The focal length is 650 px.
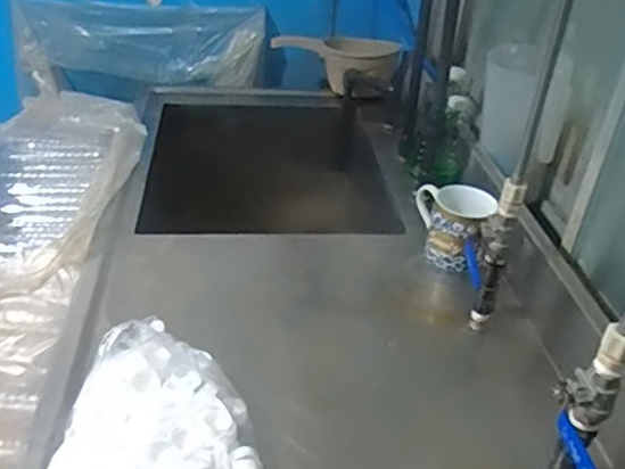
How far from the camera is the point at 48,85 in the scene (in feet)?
4.960

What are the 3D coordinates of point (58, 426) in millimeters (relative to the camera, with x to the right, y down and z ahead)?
(-251, 190, 640)

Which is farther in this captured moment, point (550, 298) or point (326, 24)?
point (326, 24)

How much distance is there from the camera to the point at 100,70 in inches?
60.42

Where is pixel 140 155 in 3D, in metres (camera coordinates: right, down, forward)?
(-0.289, -0.133, 1.088)

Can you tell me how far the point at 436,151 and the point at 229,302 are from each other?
42.2 centimetres

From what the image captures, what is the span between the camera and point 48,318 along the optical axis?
93.9 centimetres

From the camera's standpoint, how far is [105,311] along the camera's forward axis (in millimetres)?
820

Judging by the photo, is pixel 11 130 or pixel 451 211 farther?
pixel 11 130

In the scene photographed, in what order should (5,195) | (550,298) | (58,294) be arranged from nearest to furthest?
(550,298)
(58,294)
(5,195)

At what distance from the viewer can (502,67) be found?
1.014 m

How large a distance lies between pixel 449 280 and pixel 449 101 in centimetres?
29.9

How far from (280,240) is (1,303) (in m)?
0.410

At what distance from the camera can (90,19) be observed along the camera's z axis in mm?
1486

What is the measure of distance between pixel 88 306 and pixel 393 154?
0.648 meters

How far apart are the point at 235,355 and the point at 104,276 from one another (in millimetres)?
208

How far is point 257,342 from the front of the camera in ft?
3.022

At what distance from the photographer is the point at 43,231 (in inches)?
43.69

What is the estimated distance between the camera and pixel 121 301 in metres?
0.839

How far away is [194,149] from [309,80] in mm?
433

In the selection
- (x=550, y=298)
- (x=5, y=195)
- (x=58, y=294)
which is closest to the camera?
(x=550, y=298)

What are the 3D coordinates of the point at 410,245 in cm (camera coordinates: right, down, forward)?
(15.4, 1.7, 102.2)

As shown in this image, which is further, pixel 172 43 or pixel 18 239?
pixel 172 43
